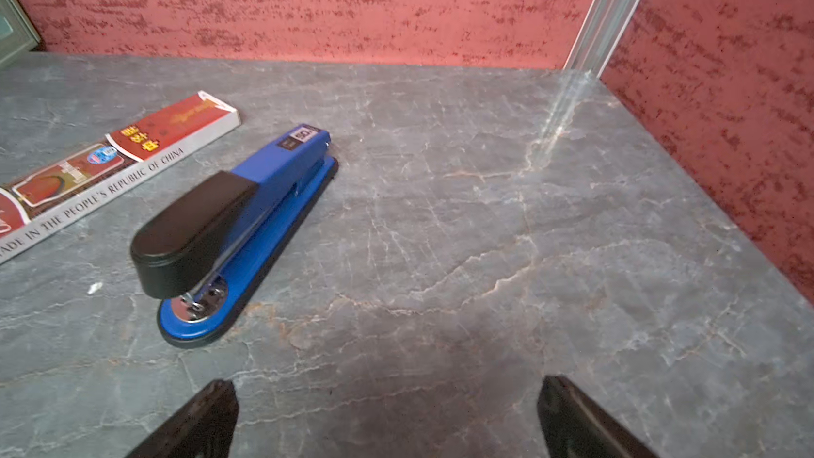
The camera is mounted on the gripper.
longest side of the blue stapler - 0.15 m
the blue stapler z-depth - 0.15 m
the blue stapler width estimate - 0.06 m
